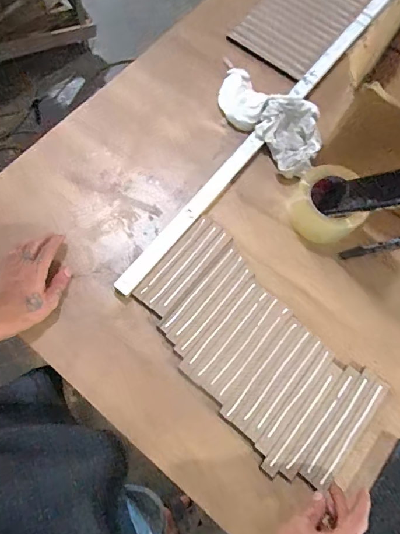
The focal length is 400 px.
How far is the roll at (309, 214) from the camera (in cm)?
63.1
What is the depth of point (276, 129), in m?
0.648
